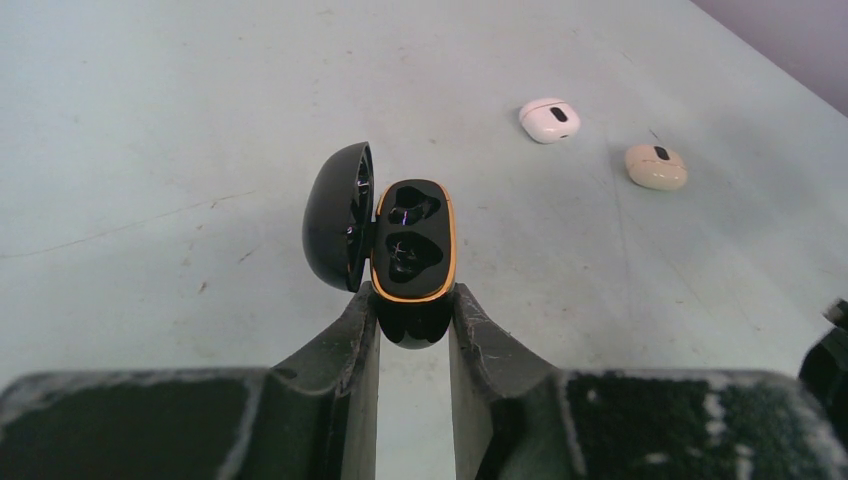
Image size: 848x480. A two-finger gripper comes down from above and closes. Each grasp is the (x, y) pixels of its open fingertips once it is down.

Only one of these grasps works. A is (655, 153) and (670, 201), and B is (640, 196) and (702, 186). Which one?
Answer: A

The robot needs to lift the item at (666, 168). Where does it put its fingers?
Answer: [[616, 142], [681, 207]]

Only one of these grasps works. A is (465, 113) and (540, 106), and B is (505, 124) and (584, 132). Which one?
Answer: B

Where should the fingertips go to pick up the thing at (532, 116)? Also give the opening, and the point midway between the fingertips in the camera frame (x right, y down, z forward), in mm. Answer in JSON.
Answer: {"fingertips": [[509, 109], [582, 145]], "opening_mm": 75, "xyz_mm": [110, -106, 400]}

